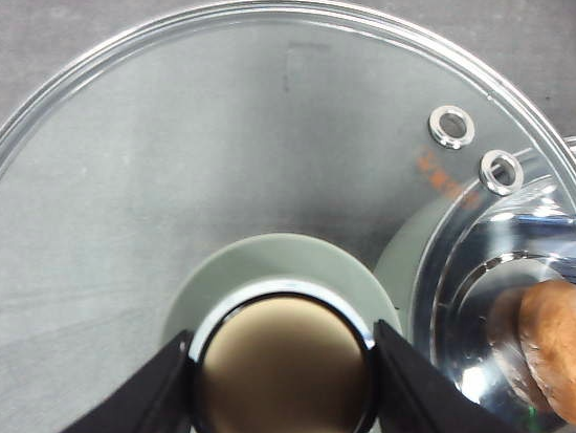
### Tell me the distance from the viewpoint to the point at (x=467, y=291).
around 29.3cm

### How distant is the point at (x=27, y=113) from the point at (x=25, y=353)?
around 28.5cm

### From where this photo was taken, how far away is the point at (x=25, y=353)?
around 37.5cm

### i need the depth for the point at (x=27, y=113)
around 15.8cm

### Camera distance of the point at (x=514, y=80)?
around 43.5cm

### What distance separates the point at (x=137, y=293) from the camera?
around 39.4cm

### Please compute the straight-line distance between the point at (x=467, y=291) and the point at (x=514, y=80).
around 24.1cm

